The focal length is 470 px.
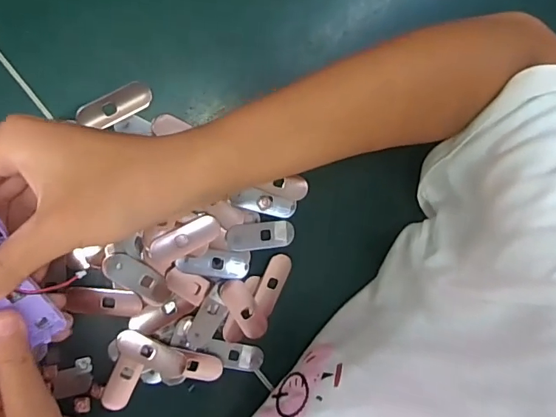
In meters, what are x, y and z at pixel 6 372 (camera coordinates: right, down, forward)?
(-0.139, 0.084, 0.236)

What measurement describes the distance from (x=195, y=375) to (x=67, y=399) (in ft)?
0.284

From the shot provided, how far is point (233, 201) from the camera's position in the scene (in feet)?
1.068

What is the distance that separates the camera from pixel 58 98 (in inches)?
11.69

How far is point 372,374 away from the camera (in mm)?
273

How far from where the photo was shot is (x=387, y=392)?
0.256m

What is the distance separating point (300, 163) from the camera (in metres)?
0.267

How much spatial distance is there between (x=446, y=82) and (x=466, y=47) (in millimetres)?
20

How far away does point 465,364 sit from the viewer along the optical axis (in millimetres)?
230

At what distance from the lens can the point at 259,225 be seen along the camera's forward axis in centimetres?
33.1

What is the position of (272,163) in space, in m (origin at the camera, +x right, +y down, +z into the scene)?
(-0.003, -0.024, 0.252)

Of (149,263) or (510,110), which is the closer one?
(510,110)

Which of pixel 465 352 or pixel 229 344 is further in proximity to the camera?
pixel 229 344

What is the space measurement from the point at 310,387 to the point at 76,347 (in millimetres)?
159

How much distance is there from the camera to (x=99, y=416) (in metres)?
0.339

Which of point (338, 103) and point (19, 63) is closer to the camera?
point (338, 103)

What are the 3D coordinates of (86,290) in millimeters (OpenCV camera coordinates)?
(-128, 55, 309)

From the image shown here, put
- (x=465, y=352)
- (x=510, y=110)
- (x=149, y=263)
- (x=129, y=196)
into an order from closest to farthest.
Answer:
(x=129, y=196) → (x=465, y=352) → (x=510, y=110) → (x=149, y=263)

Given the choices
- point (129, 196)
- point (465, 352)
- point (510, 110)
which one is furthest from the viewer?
point (510, 110)

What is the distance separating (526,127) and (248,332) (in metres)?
0.218

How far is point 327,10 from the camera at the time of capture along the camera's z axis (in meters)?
0.339

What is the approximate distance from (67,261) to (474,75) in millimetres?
275

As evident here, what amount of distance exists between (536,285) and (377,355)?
10.4 centimetres
